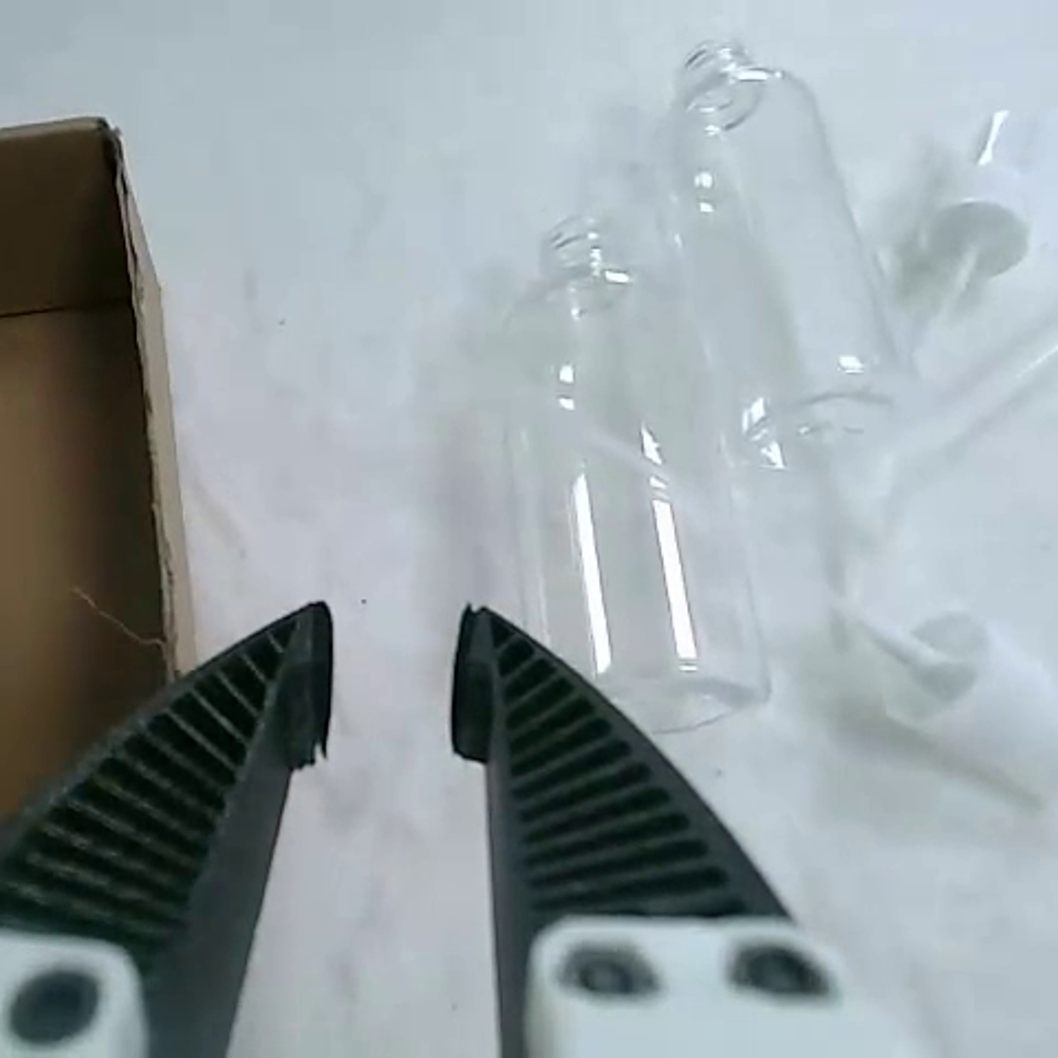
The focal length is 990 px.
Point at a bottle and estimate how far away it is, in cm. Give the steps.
Pixel: (631, 563)
Endpoints: (512, 495), (724, 454)
Apparent span = sqrt((724 - 512)^2 + (495 - 454)^2) = 216 px
Actual span: about 5.4 cm
Distance from the camera = focal length * actual span / apparent span = 990 * 5.4 / 216 = 24.8 cm
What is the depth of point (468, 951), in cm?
19.1
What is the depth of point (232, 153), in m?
0.299
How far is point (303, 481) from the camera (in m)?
0.242
